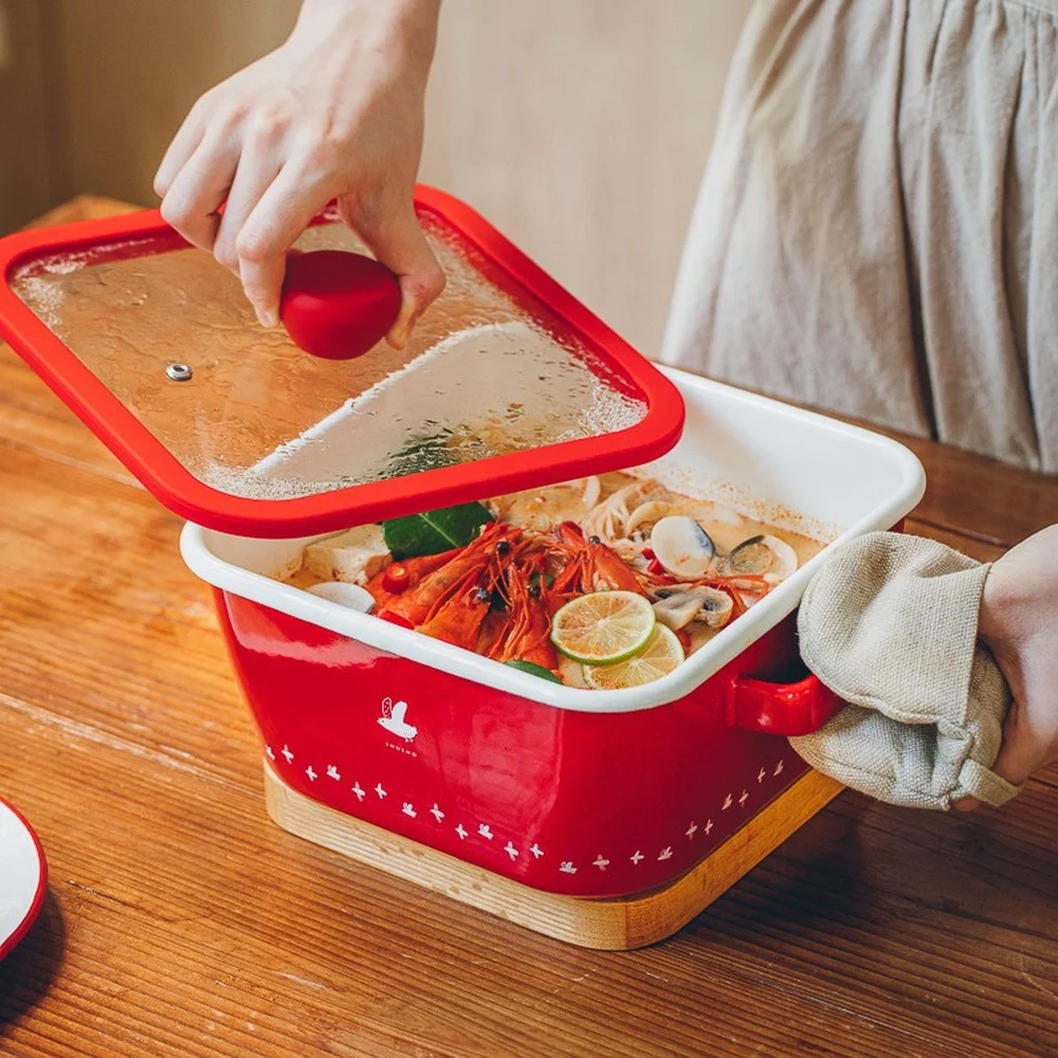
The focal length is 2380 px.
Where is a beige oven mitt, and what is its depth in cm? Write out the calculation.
Position in the image: (905, 674)
Endpoints: (873, 534), (934, 807)
Size in pixels = sqrt((934 - 873)**2 + (807 - 534)**2) = 280 px
Physical size ~ 11.0 cm
Depth = focal length * physical size / size in pixels = 2380 * 11.0 / 280 = 93.5 cm
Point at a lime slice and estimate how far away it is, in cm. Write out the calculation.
Position in the image: (603, 626)
Endpoints: (551, 636), (654, 618)
Size in pixels = sqrt((654 - 551)**2 + (636 - 618)**2) = 105 px
Physical size ~ 4.3 cm
Depth = focal length * physical size / size in pixels = 2380 * 4.3 / 105 = 97.5 cm
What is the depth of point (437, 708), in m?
0.941
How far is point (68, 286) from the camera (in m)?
1.012
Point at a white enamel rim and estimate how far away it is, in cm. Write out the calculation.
Position in the image: (550, 690)
Endpoints: (196, 573), (915, 505)
Size in pixels = sqrt((915 - 196)**2 + (573 - 505)**2) = 722 px
Physical size ~ 28.4 cm
Depth = focal length * physical size / size in pixels = 2380 * 28.4 / 722 = 93.6 cm
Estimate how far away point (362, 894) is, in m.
0.999
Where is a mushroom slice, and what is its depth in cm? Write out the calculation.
Position in the image: (693, 607)
Endpoints: (654, 606), (733, 607)
Size in pixels = sqrt((733 - 654)**2 + (607 - 606)**2) = 79 px
Physical size ~ 3.4 cm
Depth = focal length * physical size / size in pixels = 2380 * 3.4 / 79 = 102.4 cm
